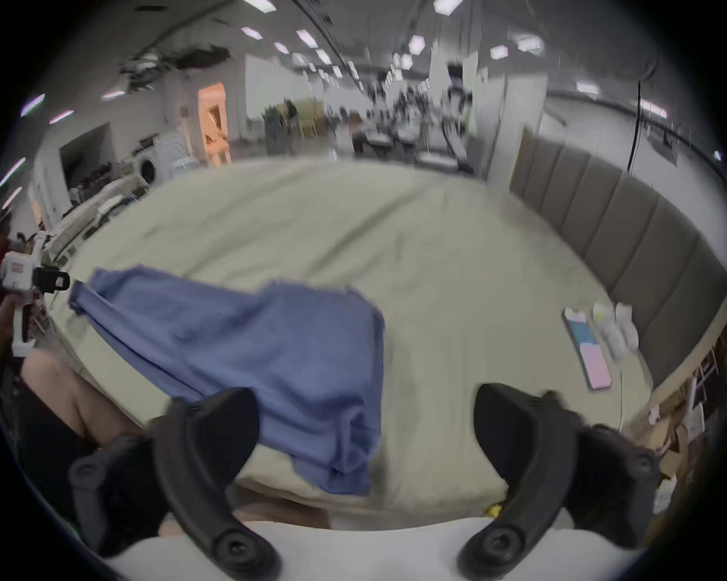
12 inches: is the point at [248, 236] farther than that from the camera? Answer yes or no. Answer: Yes
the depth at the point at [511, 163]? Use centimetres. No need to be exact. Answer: 193
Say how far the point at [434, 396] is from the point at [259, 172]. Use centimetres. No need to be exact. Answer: 108
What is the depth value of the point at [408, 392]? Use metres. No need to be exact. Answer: 0.21
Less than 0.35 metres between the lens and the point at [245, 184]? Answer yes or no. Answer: No
